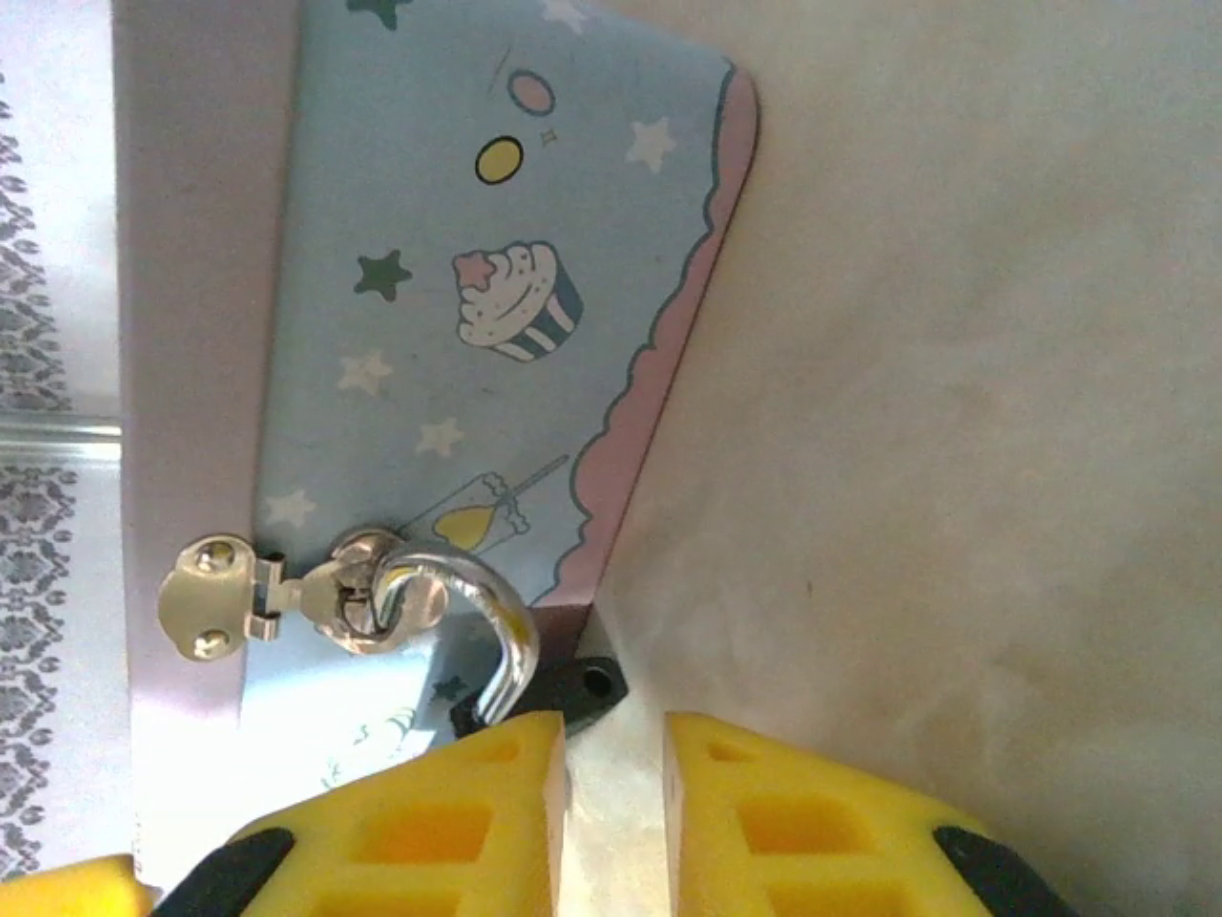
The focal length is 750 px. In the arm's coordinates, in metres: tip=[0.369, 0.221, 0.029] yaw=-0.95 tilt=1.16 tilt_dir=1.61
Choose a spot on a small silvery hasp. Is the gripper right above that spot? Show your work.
Small silvery hasp: at (220, 598)
Spot straight below the gripper: (747, 728)
Offset right in the picture ≈ -0.032 m
Offset up in the picture ≈ 0.018 m
Picture right, in the arm's axes = (cos(yaw), sin(yaw)) = (cos(-0.95), sin(-0.95)) = (0.582, -0.813)
Picture up, in the arm's axes = (-sin(yaw), cos(yaw)) = (0.813, 0.582)
Move = offset right × picture right + offset up × picture up = -0.032 × (0.582, -0.813) + 0.018 × (0.813, 0.582) = (-0.004, 0.036) m
Goal = tip + move = (0.369, 0.221) + (-0.004, 0.036) = (0.365, 0.257) m
Distance to move = √((-0.004)² + 0.036²) = 0.036 m
Lined up (within 0.02 m)? 0.036 ≥ 0.02, so no
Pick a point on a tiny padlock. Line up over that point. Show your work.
Tiny padlock: at (506, 640)
Spot straight below the gripper: (747, 728)
Offset right in the picture ≈ -0.018 m
Offset up in the picture ≈ 0.012 m
Picture right, in the arm's axes = (cos(yaw), sin(yaw)) = (cos(-0.95), sin(-0.95)) = (0.582, -0.813)
Picture up, in the arm's axes = (-sin(yaw), cos(yaw)) = (0.813, 0.582)
Move = offset right × picture right + offset up × picture up = -0.018 × (0.582, -0.813) + 0.012 × (0.813, 0.582) = (-0.001, 0.022) m
Goal = tip + move = (0.369, 0.221) + (-0.001, 0.022) = (0.368, 0.243) m
Distance to move = √((-0.001)² + 0.022²) = 0.022 m
Lined up already (within 0.02 m)? 0.022 ≥ 0.02, so no
